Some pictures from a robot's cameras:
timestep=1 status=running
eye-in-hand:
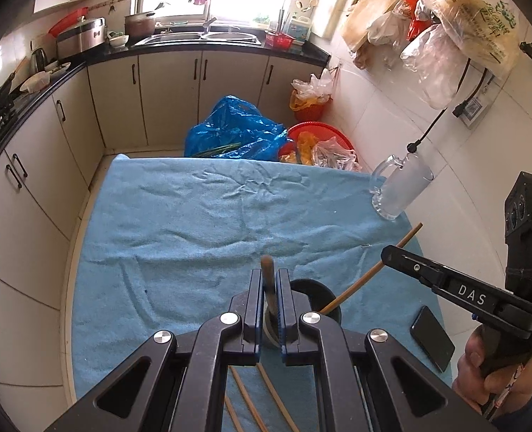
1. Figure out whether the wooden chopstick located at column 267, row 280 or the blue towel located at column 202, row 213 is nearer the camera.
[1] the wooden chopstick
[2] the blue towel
1
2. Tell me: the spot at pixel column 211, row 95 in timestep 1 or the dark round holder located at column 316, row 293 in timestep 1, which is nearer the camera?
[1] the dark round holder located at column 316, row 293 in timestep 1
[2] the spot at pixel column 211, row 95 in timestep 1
1
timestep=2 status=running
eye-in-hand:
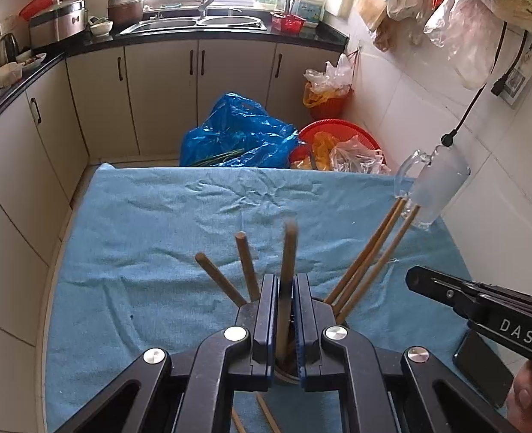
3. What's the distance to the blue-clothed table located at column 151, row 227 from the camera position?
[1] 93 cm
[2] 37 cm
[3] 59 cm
2
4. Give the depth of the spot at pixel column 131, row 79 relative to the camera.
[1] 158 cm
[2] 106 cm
2
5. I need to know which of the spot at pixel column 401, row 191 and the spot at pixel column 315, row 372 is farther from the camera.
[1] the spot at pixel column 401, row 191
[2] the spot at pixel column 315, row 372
1
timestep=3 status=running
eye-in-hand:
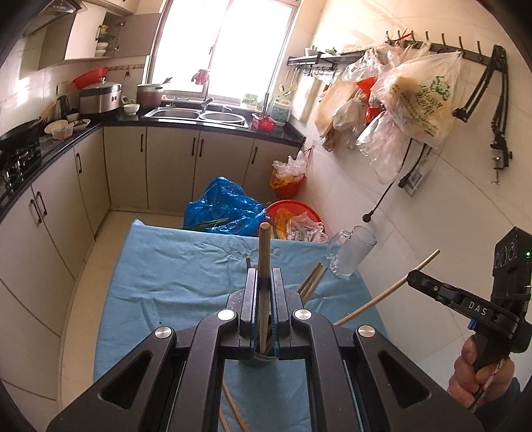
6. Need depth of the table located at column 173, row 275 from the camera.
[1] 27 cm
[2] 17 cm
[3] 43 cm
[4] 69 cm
3
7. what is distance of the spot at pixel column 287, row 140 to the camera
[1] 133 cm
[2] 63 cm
1
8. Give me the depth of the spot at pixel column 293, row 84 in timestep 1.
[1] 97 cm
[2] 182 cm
1
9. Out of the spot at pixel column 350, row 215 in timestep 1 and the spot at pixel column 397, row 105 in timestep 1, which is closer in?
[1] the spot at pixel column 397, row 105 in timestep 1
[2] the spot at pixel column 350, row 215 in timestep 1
2
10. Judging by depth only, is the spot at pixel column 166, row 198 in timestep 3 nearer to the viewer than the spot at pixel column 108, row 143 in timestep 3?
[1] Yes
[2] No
2
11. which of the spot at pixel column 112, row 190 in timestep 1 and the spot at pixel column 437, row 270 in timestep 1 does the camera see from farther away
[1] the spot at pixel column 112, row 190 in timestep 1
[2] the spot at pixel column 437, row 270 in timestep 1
1
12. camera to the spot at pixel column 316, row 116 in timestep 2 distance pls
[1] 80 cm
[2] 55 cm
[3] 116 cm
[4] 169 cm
3
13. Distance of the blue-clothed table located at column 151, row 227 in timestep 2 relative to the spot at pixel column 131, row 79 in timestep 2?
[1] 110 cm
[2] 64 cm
1
